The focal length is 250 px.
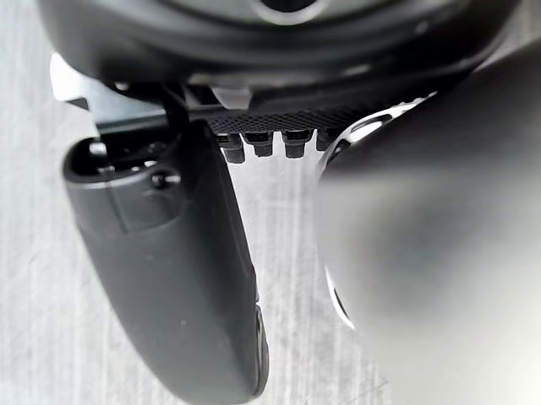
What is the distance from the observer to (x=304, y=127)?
0.09m

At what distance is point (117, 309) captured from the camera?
0.07 meters

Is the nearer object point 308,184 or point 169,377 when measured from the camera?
point 169,377

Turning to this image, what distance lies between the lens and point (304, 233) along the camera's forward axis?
0.64m

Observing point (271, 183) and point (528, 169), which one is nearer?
point (528, 169)

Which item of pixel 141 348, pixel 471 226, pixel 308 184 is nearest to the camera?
pixel 471 226

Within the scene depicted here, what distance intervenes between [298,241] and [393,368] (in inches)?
22.70

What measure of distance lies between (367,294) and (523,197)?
4.4 centimetres

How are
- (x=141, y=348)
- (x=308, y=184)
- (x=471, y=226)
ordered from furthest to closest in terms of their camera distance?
(x=308, y=184)
(x=141, y=348)
(x=471, y=226)

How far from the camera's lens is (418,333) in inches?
2.40

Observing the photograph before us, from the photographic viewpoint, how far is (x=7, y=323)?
30.54 inches

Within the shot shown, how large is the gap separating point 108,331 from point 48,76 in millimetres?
780

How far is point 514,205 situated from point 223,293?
0.06 metres

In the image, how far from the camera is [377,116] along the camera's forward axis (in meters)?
0.08

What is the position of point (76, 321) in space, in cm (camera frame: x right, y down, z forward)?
(-57.7, 33.3, 73.8)

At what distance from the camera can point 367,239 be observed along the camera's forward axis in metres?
0.07

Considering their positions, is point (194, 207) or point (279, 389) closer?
point (194, 207)

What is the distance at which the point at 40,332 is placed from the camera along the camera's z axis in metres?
0.76

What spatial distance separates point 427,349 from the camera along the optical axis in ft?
0.19

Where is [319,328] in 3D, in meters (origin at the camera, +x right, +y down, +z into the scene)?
(0.109, 0.306, 0.638)

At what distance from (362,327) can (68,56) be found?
0.10 m

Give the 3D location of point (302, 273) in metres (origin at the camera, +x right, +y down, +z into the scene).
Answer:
(0.067, 0.171, 0.644)

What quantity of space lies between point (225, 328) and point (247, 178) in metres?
0.61
